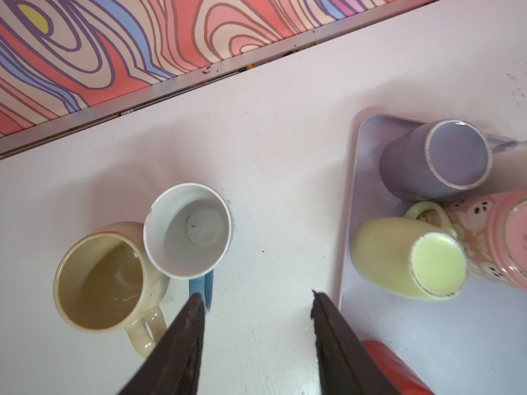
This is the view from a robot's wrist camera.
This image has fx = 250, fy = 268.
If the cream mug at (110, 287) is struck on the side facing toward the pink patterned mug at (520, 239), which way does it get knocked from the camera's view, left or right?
Left
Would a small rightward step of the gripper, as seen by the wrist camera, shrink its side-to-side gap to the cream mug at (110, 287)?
No
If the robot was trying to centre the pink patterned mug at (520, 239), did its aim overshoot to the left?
Yes
